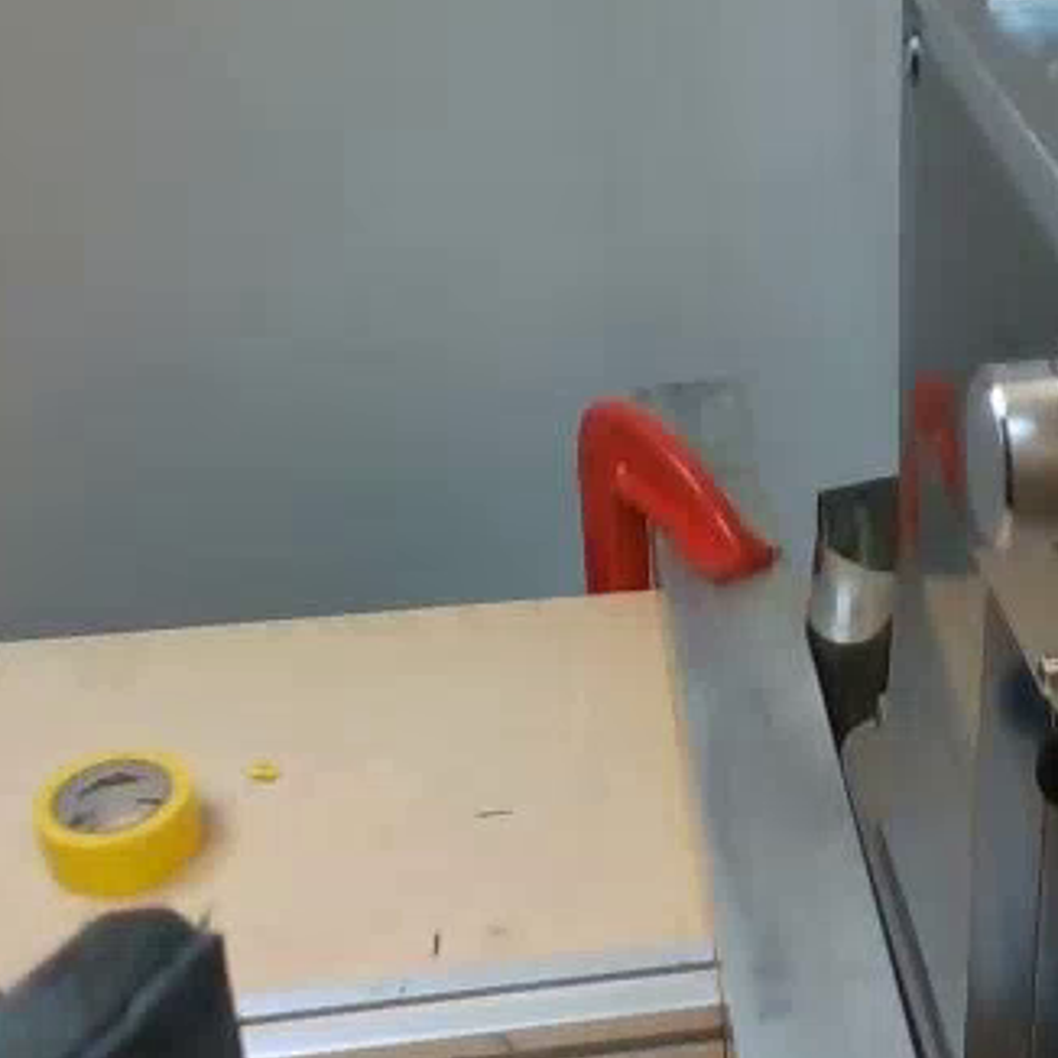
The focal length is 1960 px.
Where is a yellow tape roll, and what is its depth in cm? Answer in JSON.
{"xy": [118, 819], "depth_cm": 69.7}
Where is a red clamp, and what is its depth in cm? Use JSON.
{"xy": [637, 472], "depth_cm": 79.3}
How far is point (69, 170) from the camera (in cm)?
81.4
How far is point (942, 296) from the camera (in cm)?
47.7
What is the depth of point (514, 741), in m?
0.761
